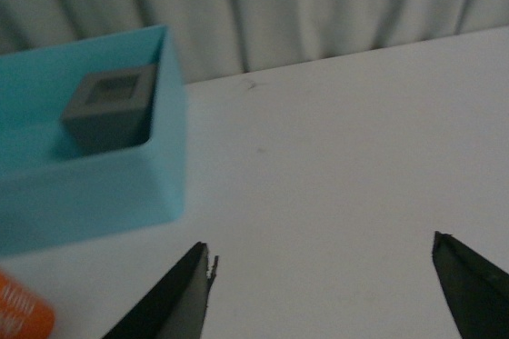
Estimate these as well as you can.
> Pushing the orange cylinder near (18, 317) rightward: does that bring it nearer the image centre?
yes
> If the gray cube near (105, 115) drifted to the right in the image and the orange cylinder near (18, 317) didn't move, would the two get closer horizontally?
no
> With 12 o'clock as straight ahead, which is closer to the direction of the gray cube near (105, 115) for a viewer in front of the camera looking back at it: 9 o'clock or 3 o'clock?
3 o'clock
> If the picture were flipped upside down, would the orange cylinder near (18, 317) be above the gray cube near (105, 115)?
yes
